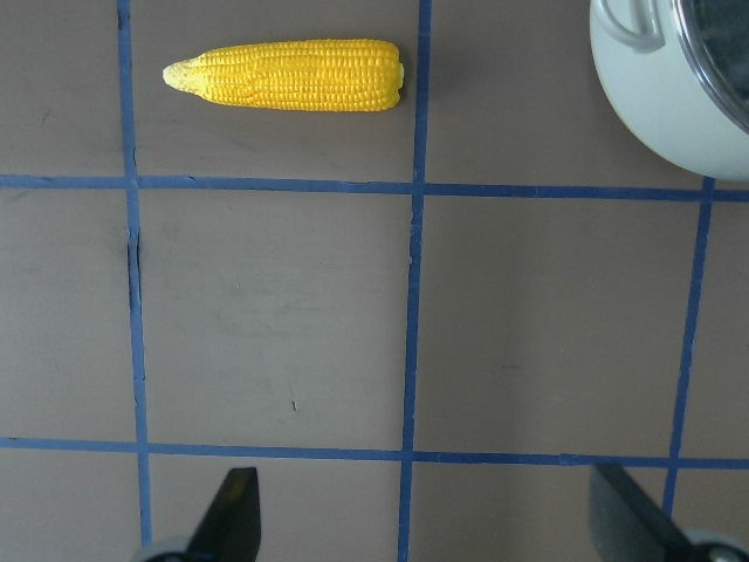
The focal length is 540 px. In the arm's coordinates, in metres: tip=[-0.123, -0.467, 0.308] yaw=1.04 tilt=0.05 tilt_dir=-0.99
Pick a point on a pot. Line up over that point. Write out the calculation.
Pot: at (672, 57)
Where the gripper would land: (399, 296)
Error right in the picture ≈ 0.160 m
Error up in the picture ≈ 0.164 m
Picture right, in the arm's axes = (cos(yaw), sin(yaw)) = (cos(1.04), sin(1.04)) = (0.506, 0.862)
Picture up, in the arm's axes = (-sin(yaw), cos(yaw)) = (-0.862, 0.506)
Move = error right · picture right + error up · picture up = 0.160 · (0.506, 0.862) + 0.164 · (-0.862, 0.506) = (-0.060, 0.221) m
New position = tip + move = (-0.123, -0.467) + (-0.060, 0.221) = (-0.183, -0.246) m
Distance to move = √((-0.060)² + 0.221²) = 0.229 m
Lined up to begin with (within 0.02 m)? 0.229 ≥ 0.02, so no
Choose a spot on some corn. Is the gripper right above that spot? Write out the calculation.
Corn: at (316, 75)
Where the gripper would land: (399, 296)
Error right in the picture ≈ -0.060 m
Error up in the picture ≈ 0.172 m
Picture right, in the arm's axes = (cos(yaw), sin(yaw)) = (cos(1.04), sin(1.04)) = (0.506, 0.862)
Picture up, in the arm's axes = (-sin(yaw), cos(yaw)) = (-0.862, 0.506)
Move = error right · picture right + error up · picture up = -0.060 · (0.506, 0.862) + 0.172 · (-0.862, 0.506) = (-0.179, 0.035) m
New position = tip + move = (-0.123, -0.467) + (-0.179, 0.035) = (-0.302, -0.432) m
Distance to move = √((-0.179)² + 0.035²) = 0.182 m
Lined up (within 0.02 m)? 0.182 ≥ 0.02, so no
